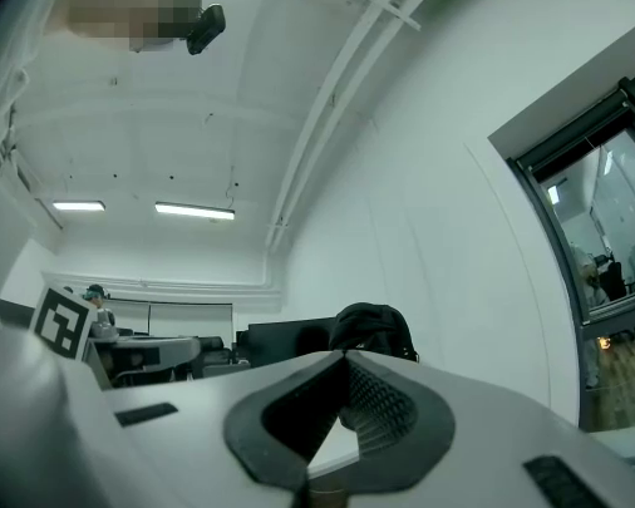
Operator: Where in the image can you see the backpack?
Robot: (x=373, y=324)
